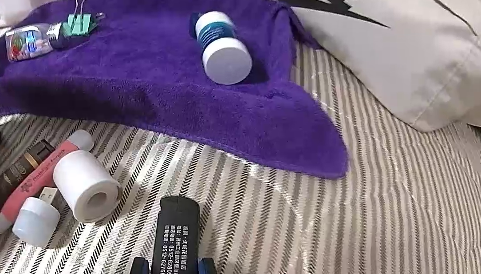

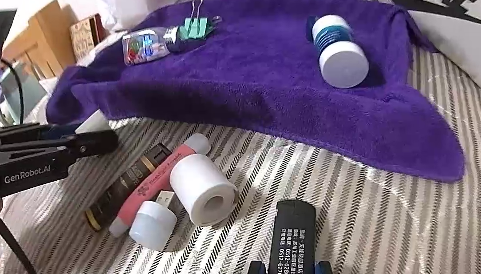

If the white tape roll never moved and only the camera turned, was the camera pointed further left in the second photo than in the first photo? yes
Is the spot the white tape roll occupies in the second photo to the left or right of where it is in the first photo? right
